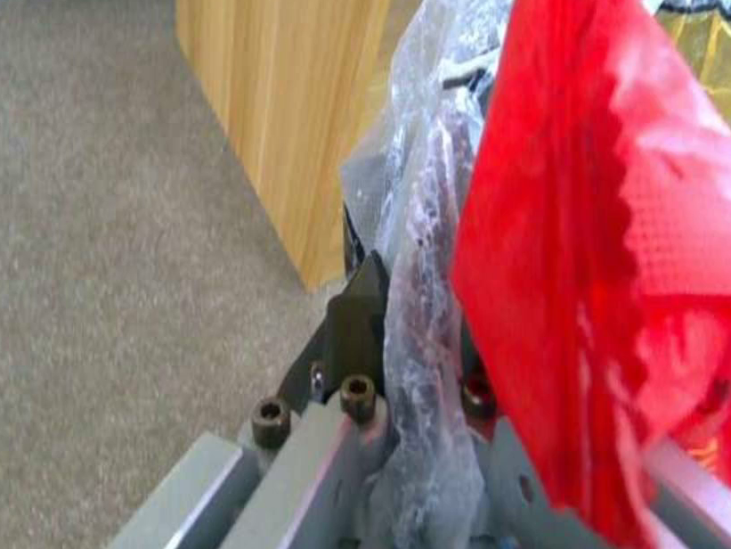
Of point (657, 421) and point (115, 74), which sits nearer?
point (657, 421)

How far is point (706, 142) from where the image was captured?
64 mm

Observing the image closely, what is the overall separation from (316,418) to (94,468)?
1.097ft

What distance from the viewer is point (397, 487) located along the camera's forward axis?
3.89 inches

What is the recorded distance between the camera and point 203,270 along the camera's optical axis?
459 mm

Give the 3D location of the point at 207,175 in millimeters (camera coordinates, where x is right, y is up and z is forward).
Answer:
(-196, 92, 529)

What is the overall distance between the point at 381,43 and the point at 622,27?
0.279 metres

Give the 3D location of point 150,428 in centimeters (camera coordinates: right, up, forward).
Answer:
(-18.5, -9.9, 36.2)

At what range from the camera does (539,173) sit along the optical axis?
72 millimetres

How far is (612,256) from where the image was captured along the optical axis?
0.205 ft

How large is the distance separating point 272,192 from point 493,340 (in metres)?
0.446

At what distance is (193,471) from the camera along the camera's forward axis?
0.075m

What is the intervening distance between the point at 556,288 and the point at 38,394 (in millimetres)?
419

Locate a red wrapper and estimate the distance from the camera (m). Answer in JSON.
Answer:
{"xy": [627, 234], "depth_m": 0.061}

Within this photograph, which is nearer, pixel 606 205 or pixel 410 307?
pixel 606 205

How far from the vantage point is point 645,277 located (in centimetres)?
5.9

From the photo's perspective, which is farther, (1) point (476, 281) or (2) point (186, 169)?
(2) point (186, 169)

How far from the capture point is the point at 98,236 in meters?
0.441

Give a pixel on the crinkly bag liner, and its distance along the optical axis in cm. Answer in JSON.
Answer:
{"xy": [426, 342], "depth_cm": 10.4}
